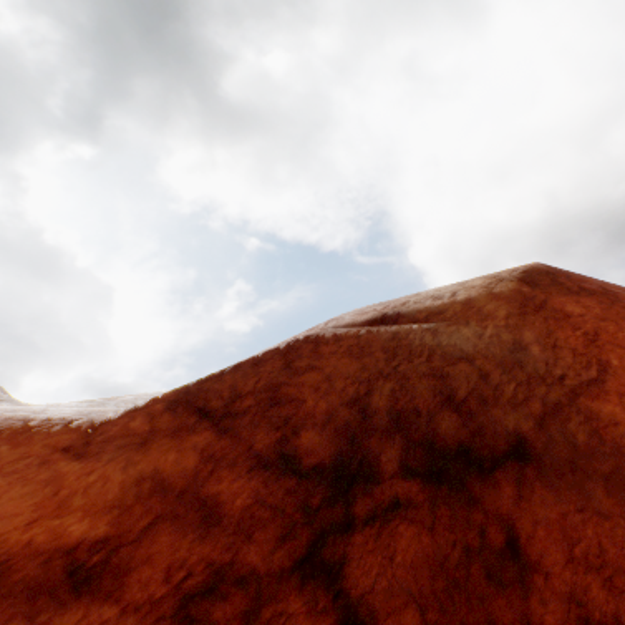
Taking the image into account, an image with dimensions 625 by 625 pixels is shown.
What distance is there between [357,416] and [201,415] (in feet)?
3.32

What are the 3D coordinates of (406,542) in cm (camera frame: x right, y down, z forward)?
(42, 100, 225)

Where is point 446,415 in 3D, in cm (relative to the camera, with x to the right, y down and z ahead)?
(71, 53, 266)

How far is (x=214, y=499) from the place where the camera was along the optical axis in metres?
3.01

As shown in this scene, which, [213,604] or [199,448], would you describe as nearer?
[213,604]

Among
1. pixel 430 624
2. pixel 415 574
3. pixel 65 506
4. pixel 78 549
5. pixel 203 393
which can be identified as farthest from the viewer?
pixel 203 393

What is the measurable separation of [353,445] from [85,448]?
5.40 ft

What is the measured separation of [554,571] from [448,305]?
1.62 meters

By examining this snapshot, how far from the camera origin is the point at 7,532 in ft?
9.52

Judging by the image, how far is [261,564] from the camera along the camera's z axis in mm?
2633

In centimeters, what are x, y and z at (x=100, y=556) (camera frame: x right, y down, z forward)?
(-102, 121, 278)

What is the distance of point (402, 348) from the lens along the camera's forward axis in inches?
122

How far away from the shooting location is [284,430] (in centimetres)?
317

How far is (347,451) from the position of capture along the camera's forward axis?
284cm

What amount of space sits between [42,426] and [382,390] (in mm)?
2208

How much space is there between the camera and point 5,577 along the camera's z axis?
2.68 metres

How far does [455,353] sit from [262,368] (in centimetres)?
126

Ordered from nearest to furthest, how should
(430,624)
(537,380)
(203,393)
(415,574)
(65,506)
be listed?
(430,624) → (415,574) → (537,380) → (65,506) → (203,393)

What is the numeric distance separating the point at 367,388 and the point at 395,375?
183mm

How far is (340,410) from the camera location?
3.05 m

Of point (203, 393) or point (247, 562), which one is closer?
point (247, 562)

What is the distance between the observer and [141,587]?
2.68 metres
